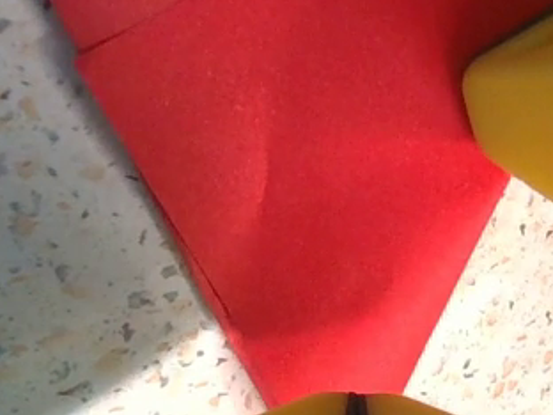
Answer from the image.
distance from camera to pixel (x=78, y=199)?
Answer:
approximately 0.097 metres
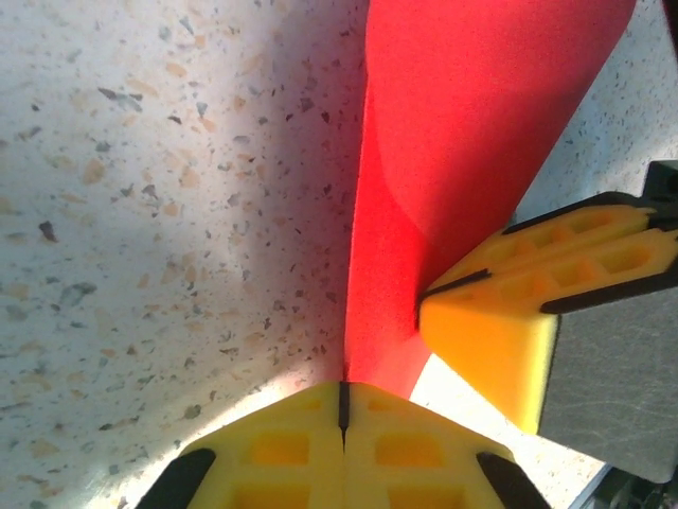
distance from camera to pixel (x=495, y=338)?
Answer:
approximately 0.100 metres
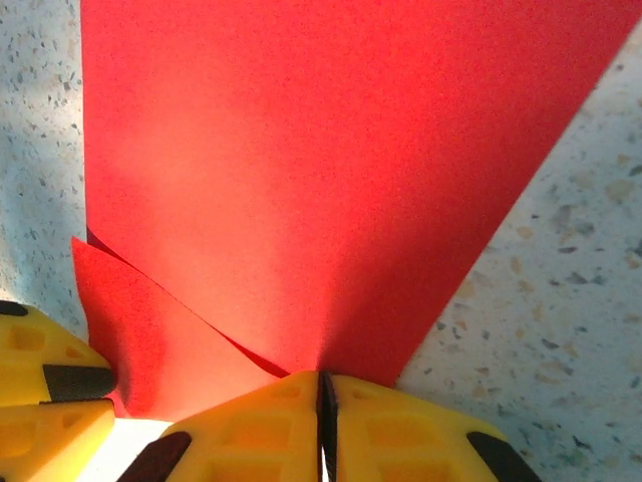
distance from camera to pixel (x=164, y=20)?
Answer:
approximately 0.093 metres
